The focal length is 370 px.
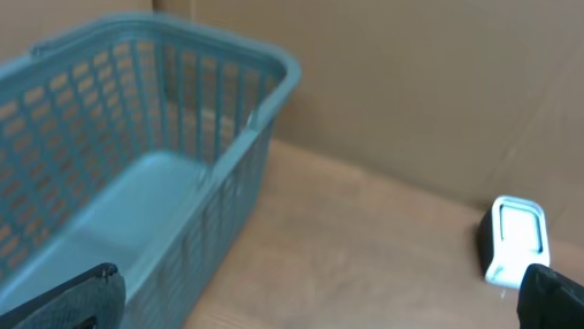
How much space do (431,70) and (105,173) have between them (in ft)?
1.82

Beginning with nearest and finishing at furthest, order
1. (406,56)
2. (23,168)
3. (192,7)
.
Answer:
(23,168), (406,56), (192,7)

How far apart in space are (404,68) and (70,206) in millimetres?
564

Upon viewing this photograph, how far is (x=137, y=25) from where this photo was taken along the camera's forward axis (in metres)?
0.52

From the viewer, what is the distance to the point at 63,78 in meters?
0.48

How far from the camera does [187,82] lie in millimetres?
567

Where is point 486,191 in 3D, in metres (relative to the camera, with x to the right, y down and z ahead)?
(0.374, 0.052, 0.692)

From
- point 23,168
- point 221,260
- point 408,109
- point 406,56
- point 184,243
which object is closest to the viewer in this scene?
point 184,243

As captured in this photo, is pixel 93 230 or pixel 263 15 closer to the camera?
pixel 93 230

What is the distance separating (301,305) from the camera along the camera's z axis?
537 mm

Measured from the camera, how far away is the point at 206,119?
61.8cm

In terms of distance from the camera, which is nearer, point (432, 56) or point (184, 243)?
point (184, 243)

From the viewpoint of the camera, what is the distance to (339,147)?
30.34 inches

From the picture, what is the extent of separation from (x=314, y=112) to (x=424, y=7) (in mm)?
286

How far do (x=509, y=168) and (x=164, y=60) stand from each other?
1.985ft

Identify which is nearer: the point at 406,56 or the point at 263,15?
the point at 406,56

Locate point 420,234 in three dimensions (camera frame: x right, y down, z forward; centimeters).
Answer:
(22.9, 12.3, 65.2)

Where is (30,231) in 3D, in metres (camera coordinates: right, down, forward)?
(-0.346, 0.089, 0.518)

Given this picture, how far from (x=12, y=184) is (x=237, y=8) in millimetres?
439

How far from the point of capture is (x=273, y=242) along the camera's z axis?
1.994 ft

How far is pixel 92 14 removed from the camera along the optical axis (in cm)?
61.2

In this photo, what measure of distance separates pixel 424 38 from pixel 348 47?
128 mm

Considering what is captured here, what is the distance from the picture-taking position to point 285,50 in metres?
0.69
